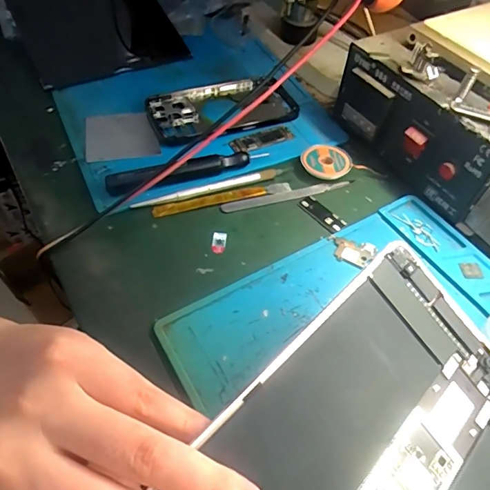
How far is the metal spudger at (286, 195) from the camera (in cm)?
36.5
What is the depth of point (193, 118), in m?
0.421
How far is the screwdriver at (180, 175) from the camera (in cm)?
35.9
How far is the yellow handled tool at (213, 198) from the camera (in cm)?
35.7
